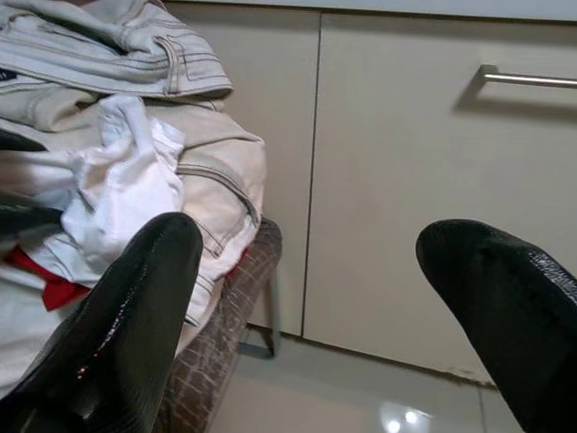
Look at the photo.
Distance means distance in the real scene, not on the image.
From point (35, 213) to point (326, 342) it is 28.0 in.
In this photo, of the cabinet handle seen at (529, 78) and point (265, 324), the more distant one is point (265, 324).
Checking point (56, 87) against point (317, 353), the farther from the camera turns out to be point (317, 353).
